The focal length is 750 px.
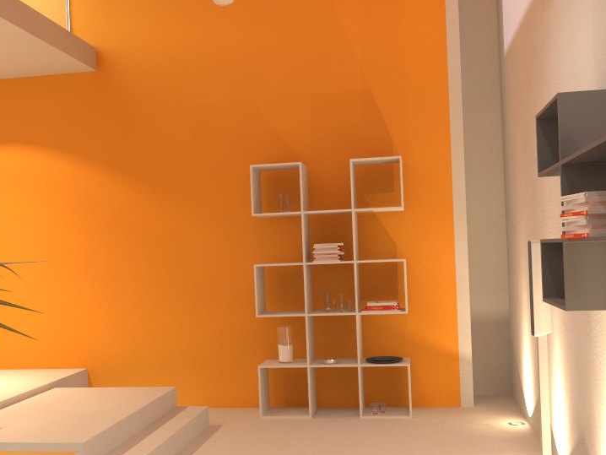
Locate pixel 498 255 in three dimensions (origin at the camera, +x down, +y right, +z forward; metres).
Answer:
(0.24, 1.68, 6.50)

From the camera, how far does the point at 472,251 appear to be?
6.53 metres

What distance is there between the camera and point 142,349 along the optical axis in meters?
6.41

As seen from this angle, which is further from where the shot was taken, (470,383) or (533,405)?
(470,383)

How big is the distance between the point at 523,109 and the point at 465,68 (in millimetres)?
1503

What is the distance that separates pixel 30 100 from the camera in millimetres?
6607

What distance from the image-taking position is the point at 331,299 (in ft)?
20.3

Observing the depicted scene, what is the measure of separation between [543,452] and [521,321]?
2.22m

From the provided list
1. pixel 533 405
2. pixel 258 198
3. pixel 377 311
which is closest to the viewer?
pixel 533 405

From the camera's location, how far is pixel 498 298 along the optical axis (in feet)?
21.3

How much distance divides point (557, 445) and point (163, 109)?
4.08 metres

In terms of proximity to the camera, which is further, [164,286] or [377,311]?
[164,286]

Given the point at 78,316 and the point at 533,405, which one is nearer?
the point at 533,405

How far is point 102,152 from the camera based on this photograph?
21.3ft

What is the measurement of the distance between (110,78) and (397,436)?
12.6 feet

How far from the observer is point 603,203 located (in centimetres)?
239

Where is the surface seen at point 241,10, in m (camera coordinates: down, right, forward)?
(-1.82, -0.52, 6.36)

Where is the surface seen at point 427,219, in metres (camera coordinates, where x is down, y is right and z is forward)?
(-0.06, 1.00, 6.10)

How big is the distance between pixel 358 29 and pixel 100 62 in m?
2.25

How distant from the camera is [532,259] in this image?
11.6 ft

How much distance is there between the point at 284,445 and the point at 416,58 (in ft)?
10.6

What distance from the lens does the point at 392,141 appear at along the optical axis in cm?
615

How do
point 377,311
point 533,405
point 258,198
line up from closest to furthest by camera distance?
point 533,405 → point 377,311 → point 258,198
